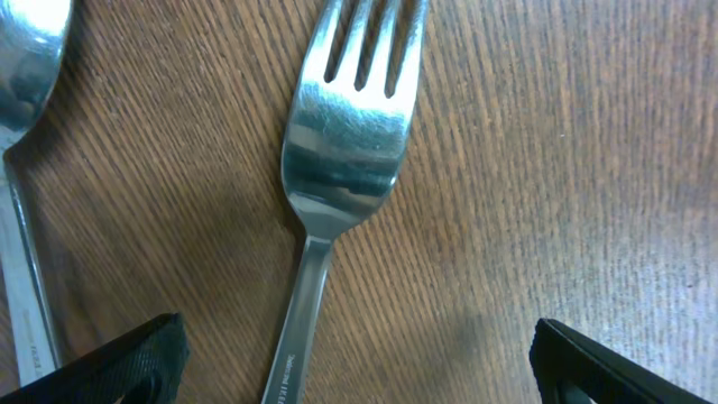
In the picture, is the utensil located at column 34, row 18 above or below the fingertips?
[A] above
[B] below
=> [A] above
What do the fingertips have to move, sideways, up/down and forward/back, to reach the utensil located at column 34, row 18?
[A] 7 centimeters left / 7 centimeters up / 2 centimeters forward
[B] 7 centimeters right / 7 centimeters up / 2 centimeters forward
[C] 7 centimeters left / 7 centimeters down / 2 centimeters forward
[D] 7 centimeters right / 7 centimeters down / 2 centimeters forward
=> [A] 7 centimeters left / 7 centimeters up / 2 centimeters forward
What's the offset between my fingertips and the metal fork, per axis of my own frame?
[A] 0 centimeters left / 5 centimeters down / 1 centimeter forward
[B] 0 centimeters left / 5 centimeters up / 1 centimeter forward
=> [B] 0 centimeters left / 5 centimeters up / 1 centimeter forward
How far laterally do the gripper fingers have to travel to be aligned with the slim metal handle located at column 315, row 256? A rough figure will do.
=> 1 centimeter left
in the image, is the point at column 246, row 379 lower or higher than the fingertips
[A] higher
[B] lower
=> [B] lower
